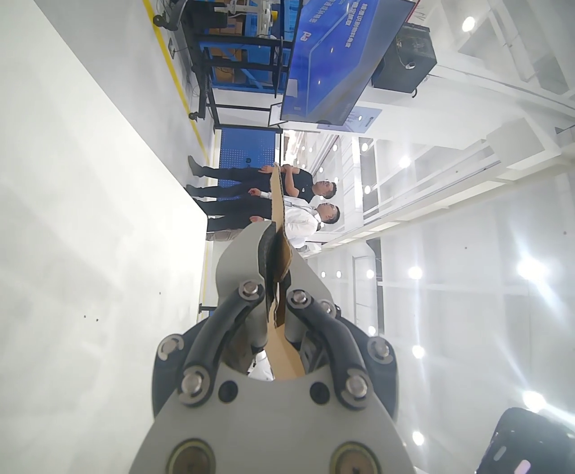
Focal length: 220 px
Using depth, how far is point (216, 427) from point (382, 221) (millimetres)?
around 5506 mm
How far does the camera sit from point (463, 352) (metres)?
around 3.509 m
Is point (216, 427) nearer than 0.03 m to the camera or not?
no
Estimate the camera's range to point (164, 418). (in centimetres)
around 5.1 cm
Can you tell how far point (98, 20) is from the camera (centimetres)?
around 87.6 cm
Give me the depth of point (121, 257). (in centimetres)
around 30.9 cm
